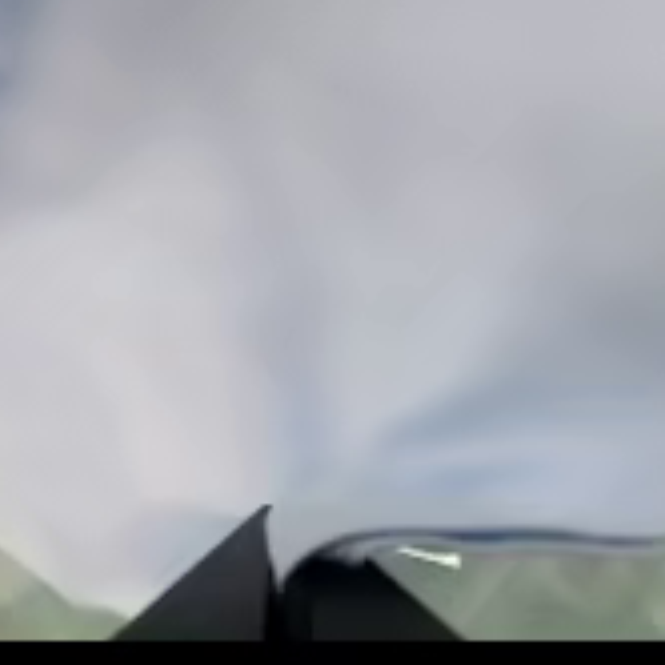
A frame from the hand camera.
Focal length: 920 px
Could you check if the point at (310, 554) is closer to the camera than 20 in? Yes
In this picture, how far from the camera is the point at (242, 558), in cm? About 16.1 cm
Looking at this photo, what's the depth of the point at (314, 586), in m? About 0.153 m
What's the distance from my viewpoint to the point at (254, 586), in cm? About 14.9 cm
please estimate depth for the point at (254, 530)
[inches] About 7.0 in
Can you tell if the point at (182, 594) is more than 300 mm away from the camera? No
